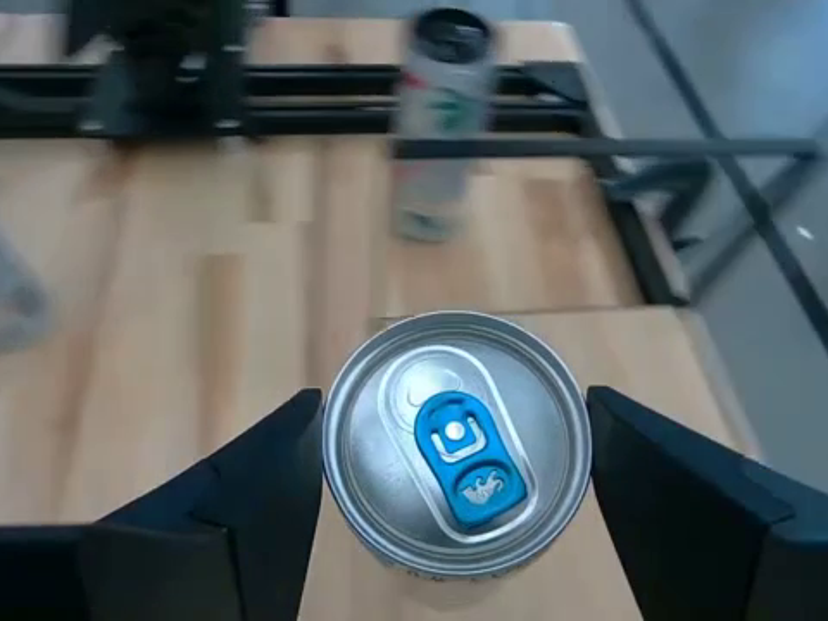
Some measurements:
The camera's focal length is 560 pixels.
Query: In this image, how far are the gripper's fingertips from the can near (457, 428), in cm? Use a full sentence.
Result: The can near (457, 428) is located 0.6 cm from the end effector's fingertips.
